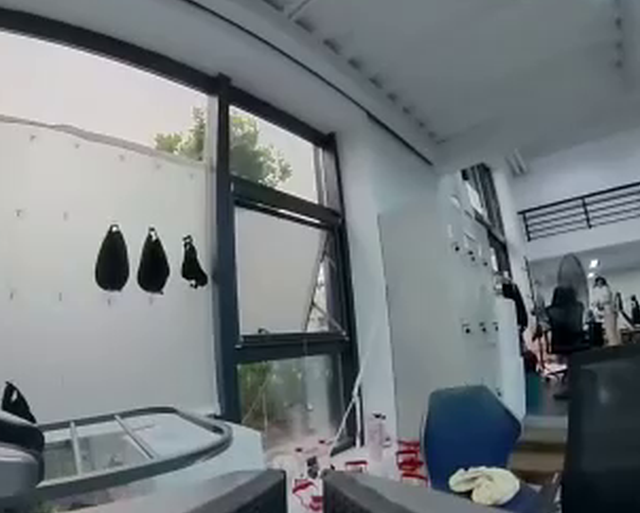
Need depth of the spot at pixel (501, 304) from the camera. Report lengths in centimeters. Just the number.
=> 218.5
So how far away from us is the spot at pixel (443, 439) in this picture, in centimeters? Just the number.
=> 110.3
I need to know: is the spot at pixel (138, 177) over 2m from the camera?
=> no
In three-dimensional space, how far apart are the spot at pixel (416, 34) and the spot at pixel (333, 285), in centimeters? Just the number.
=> 169.6
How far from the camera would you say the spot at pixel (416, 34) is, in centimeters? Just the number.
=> 185.6
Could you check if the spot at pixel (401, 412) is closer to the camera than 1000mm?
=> no
